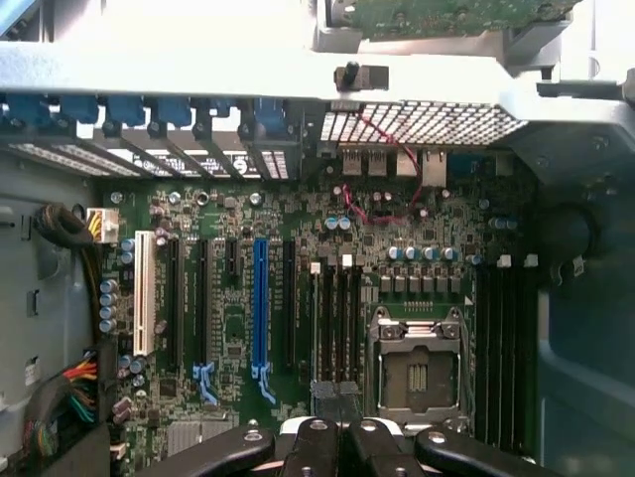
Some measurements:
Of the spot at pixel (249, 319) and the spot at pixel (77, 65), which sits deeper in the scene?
the spot at pixel (249, 319)
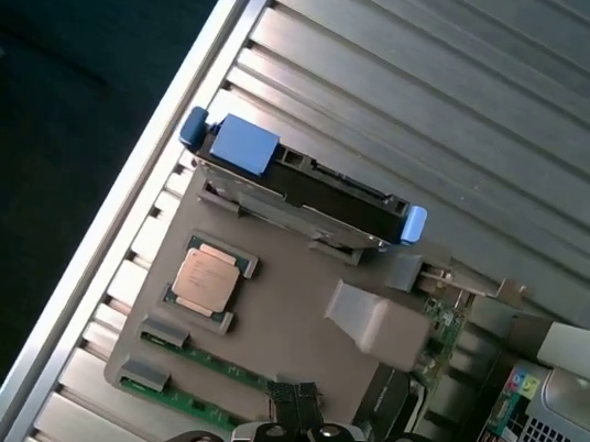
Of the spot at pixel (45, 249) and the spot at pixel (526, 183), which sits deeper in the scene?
the spot at pixel (45, 249)
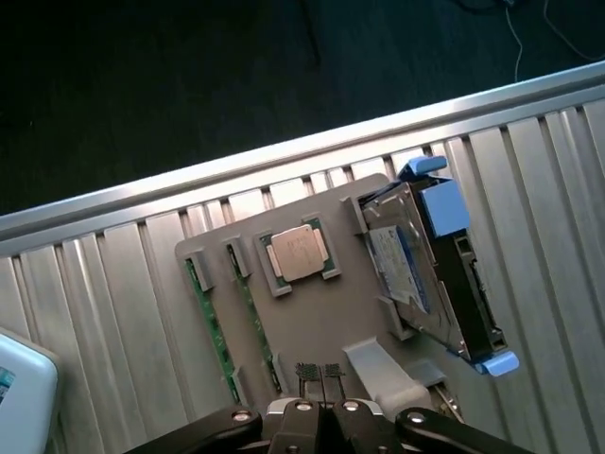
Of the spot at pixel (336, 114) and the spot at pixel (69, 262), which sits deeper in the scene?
the spot at pixel (336, 114)
